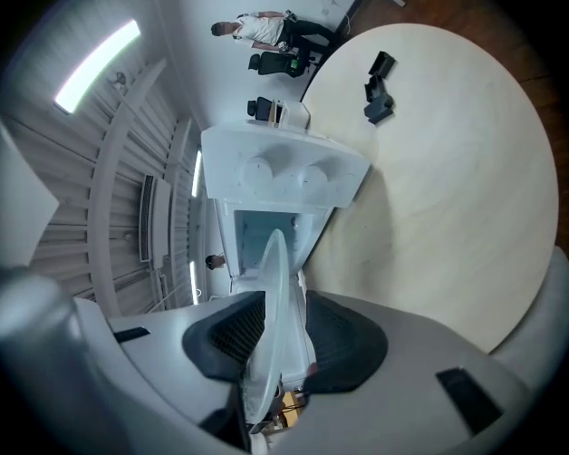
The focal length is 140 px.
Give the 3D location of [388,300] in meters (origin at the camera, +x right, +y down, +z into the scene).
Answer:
(0.158, 0.112, 0.166)

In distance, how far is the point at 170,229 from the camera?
8.104ft

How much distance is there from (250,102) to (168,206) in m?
2.655

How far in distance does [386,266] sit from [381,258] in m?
0.015

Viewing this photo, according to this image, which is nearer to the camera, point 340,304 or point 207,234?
point 340,304

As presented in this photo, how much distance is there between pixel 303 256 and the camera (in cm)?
40.8

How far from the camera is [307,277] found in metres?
0.459

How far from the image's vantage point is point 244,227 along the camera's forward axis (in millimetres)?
607

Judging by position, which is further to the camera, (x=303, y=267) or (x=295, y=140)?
(x=303, y=267)

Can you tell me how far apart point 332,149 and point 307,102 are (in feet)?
1.692

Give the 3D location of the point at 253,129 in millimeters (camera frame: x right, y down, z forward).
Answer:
(-38, -121, 144)

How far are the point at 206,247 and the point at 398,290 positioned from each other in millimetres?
4436

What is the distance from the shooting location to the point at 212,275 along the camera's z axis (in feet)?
12.722

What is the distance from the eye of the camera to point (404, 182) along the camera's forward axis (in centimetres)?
14.9

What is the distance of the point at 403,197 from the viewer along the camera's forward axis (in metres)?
0.153

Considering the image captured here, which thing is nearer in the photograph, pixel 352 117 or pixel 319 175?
pixel 319 175

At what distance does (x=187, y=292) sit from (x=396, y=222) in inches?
183.86

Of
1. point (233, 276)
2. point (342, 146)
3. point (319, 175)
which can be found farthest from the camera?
point (233, 276)

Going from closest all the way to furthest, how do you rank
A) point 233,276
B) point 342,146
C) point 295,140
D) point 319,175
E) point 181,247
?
point 295,140
point 319,175
point 342,146
point 233,276
point 181,247

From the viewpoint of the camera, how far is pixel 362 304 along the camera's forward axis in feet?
0.246

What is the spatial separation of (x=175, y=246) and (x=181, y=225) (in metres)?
0.624

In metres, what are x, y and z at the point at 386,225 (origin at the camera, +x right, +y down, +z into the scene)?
(0.156, -0.003, 0.182)

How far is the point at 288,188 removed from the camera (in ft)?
0.650
